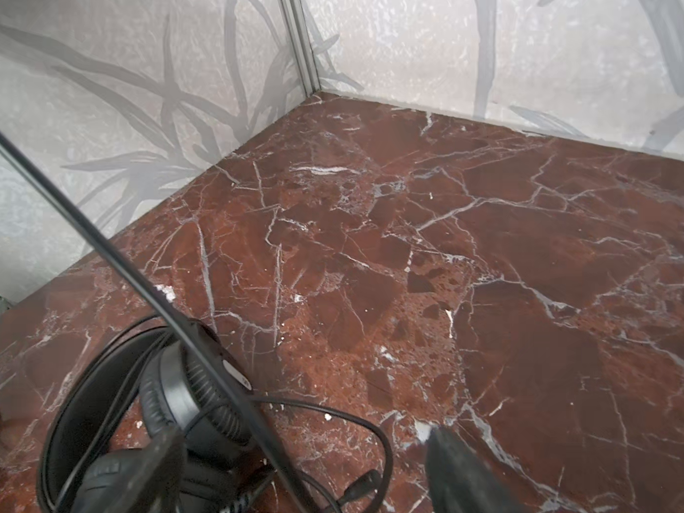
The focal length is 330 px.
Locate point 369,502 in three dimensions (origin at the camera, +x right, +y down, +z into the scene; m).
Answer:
(0.017, 0.161, 0.241)

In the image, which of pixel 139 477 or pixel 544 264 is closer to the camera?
pixel 139 477

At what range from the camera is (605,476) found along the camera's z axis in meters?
0.233

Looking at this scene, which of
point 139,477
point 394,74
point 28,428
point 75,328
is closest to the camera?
point 139,477

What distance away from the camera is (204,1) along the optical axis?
0.565m

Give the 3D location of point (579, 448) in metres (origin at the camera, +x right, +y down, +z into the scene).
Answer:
(0.154, 0.118, 0.245)

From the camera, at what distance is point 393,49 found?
58.0 centimetres

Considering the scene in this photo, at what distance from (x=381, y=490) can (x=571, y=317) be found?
201 mm

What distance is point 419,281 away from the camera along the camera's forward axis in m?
0.353

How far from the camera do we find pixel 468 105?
1.801 feet

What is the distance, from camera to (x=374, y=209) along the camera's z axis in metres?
0.436

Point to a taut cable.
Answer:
(25, 162)

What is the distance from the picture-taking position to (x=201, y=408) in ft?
0.710

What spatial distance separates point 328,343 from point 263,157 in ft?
1.250

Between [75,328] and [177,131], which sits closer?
[75,328]

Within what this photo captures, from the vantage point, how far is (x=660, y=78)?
39.0cm

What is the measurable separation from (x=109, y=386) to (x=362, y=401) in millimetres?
250

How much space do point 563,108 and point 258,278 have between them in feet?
1.439
